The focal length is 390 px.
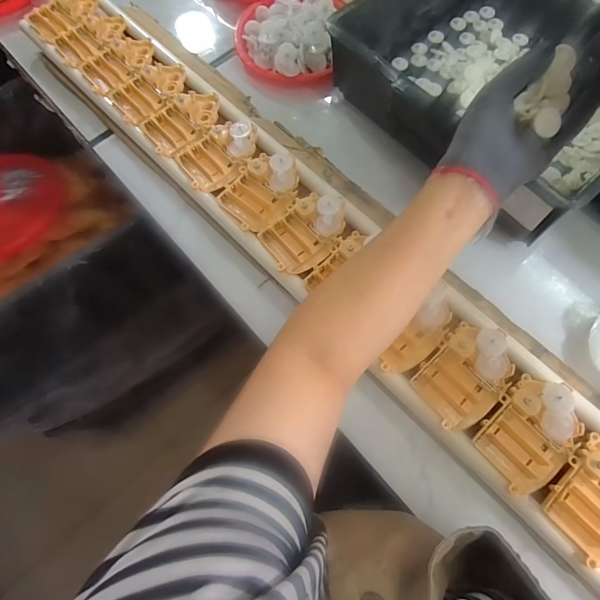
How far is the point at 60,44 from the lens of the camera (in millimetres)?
573

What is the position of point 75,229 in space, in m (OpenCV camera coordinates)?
(-0.423, -0.137, 0.765)

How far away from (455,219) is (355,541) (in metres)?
0.239

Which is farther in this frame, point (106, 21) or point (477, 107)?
point (106, 21)

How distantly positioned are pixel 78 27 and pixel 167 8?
156 mm

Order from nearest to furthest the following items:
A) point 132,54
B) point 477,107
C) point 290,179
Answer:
1. point 477,107
2. point 290,179
3. point 132,54

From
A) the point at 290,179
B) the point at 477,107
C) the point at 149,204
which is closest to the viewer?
the point at 477,107

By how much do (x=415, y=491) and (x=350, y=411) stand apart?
94 mm

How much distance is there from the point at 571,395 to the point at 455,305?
129mm

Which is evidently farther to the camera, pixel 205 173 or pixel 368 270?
pixel 205 173

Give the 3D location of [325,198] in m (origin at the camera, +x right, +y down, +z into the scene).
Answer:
(0.030, -0.115, 0.430)

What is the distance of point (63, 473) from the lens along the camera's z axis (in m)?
1.065

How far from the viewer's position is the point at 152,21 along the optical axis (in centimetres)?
61.1

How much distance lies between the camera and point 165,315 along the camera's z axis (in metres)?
0.844

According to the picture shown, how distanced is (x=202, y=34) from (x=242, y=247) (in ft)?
3.709

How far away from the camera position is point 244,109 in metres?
0.522

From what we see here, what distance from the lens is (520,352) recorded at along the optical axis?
36.1 cm

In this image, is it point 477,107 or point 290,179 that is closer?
point 477,107

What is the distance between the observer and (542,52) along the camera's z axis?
10.76 inches

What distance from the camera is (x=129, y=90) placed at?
52.5 centimetres

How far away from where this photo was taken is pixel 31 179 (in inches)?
31.06

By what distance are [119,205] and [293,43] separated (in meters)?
0.446

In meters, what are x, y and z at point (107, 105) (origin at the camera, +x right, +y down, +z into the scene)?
(-0.254, -0.261, 0.527)
